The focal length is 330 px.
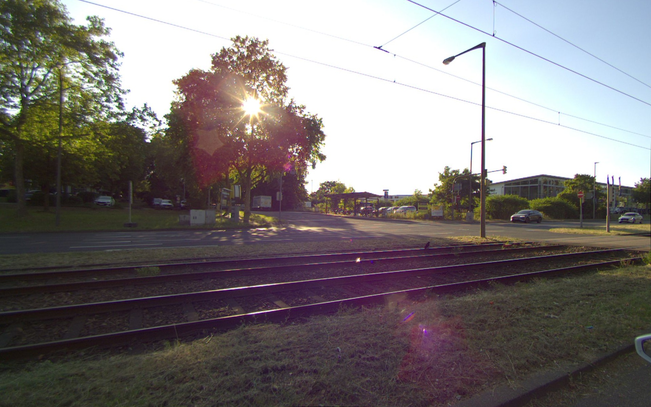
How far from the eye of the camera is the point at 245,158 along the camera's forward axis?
1843 inches

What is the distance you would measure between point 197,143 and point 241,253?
846 inches

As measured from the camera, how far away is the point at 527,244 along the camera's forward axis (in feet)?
45.0

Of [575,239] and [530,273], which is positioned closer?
[530,273]

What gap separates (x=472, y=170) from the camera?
4684cm

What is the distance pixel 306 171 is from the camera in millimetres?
48609

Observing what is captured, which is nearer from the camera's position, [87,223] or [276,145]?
[87,223]

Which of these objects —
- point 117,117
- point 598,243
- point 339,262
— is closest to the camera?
point 339,262

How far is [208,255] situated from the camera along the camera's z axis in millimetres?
9592

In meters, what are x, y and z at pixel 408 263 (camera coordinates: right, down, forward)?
(2.20, 1.50, 9.15)

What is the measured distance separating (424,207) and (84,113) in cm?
3662

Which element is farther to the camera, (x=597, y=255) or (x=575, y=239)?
(x=575, y=239)

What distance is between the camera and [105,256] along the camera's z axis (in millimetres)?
8735

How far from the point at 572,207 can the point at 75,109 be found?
74.9 metres

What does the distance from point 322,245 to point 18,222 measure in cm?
2232

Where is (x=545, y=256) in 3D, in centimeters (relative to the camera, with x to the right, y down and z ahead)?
(707, 159, 1085)

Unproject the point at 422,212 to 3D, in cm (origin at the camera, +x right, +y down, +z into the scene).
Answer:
(1242, 77, 4396)

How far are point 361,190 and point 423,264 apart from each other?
41.5m

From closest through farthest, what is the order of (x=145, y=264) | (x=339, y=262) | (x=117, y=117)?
(x=145, y=264)
(x=339, y=262)
(x=117, y=117)

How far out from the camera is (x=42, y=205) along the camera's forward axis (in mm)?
31922

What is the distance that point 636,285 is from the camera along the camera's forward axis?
6.00m

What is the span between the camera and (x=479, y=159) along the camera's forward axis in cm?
1751

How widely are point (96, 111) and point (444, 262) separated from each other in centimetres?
3023
